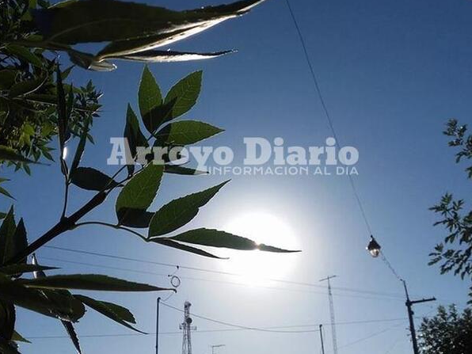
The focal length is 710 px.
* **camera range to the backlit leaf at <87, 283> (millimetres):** 267
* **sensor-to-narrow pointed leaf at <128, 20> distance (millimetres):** 226
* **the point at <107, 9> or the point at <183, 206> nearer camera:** point at <107, 9>
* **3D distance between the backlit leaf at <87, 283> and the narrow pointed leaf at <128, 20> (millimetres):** 102
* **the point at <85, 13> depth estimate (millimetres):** 227
